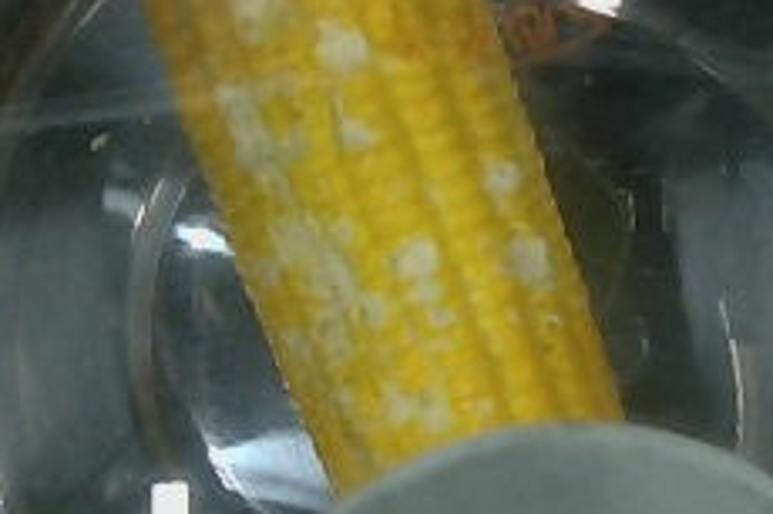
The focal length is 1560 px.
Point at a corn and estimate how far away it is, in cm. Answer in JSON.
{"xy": [357, 129], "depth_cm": 22.0}
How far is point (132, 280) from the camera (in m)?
0.250
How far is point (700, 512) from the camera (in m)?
0.151
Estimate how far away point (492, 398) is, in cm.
22.7
